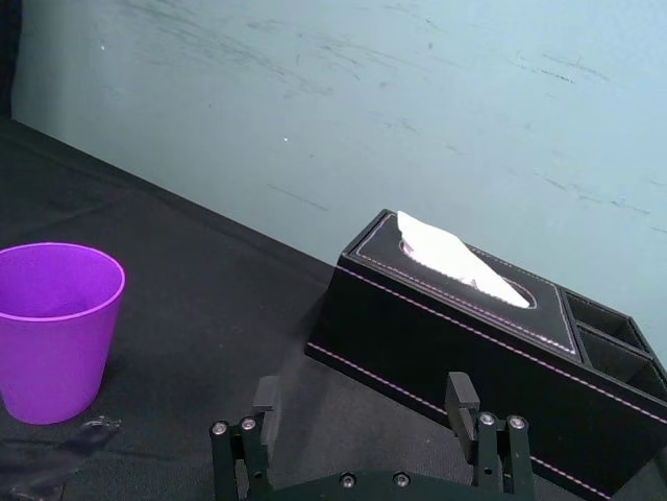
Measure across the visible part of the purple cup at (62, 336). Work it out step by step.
True span: about 9.6 cm
Edge pixels: (62, 243), (62, 421)
Span in the image = 421 - 243 = 178 px
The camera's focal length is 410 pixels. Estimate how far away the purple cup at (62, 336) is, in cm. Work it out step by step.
Depth = focal length * true span / span in the image = 410 * 9.6 / 178 = 22.1 cm
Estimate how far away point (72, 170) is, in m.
0.461
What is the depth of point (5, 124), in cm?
50.8
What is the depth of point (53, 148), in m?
0.494
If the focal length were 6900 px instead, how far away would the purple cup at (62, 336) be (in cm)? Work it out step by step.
Depth = focal length * true span / span in the image = 6900 * 9.6 / 178 = 372.1 cm
